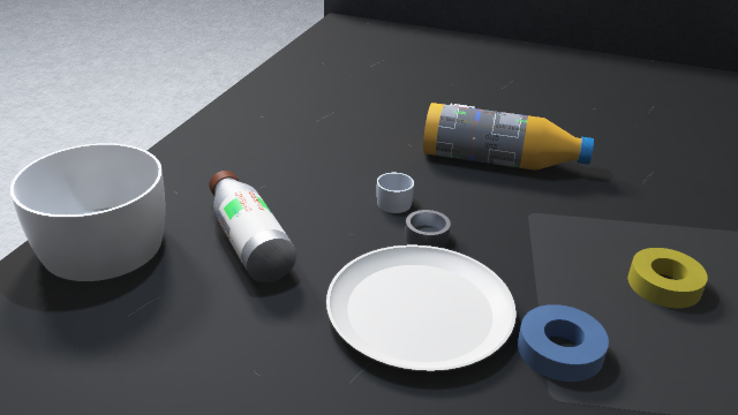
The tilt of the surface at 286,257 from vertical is 0 degrees.
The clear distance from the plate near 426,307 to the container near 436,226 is 1 cm.
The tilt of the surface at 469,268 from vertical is 57 degrees.
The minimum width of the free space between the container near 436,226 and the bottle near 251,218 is 12 cm.
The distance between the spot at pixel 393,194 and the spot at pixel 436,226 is 5 cm.
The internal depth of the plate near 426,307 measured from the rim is 1 cm.
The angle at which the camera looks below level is 33 degrees.
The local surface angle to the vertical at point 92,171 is 4 degrees.
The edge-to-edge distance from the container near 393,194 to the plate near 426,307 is 7 cm.
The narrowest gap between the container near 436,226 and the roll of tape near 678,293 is 17 cm.
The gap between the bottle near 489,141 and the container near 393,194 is 8 cm.
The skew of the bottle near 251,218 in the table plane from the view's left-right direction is 63 degrees.
